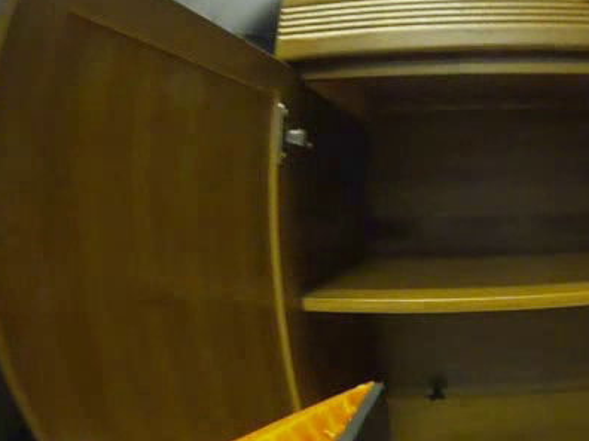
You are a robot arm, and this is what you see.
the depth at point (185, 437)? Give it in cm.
25.3 cm
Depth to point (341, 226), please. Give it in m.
0.553 m
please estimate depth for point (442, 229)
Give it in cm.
70.0 cm
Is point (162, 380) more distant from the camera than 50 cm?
nope
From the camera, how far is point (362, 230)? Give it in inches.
25.7 in
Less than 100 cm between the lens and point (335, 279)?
yep
